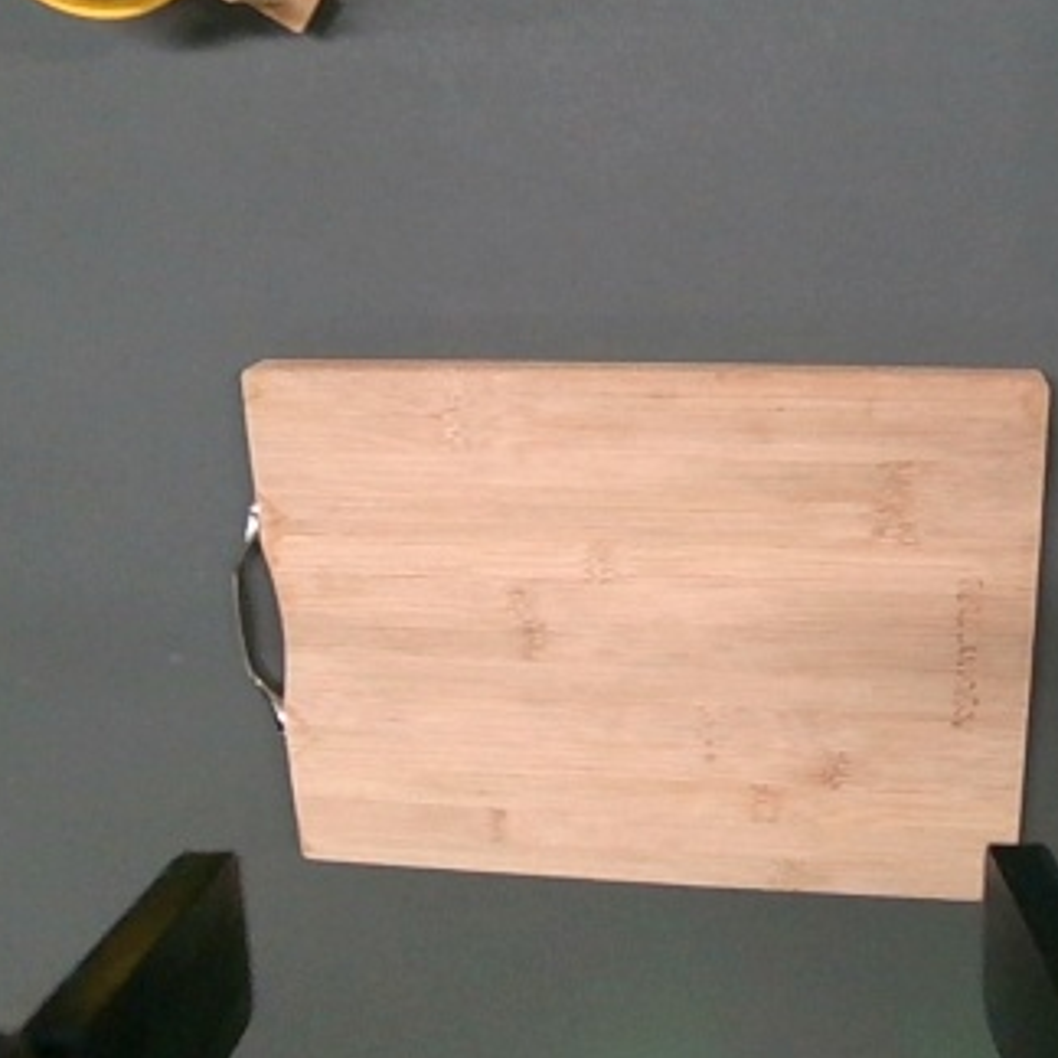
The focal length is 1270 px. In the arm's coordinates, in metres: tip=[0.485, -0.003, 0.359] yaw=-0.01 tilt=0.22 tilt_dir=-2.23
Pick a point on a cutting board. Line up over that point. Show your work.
Cutting board: pixel (657, 625)
Where the gripper would land: (788, 380)
Offset right in the picture ≈ -0.055 m
Offset up in the picture ≈ -0.108 m
Picture right, in the arm's axes = (cos(yaw), sin(yaw)) = (cos(-0.01), sin(-0.01)) = (1.000, -0.010)
Picture up, in the arm's axes = (-sin(yaw), cos(yaw)) = (0.010, 1.000)
Move = offset right * picture right + offset up * picture up = -0.055 * (1.000, -0.010) + (-0.108) * (0.010, 1.000) = (-0.056, -0.107) m
New position = tip + move = (0.485, -0.003) + (-0.056, -0.107) = (0.429, -0.110) m
Distance to move = sqrt((-0.056)^2 + (-0.107)^2) = 0.121 m
Lined up to begin with (within 0.02 m)? 0.121 >= 0.02, so no
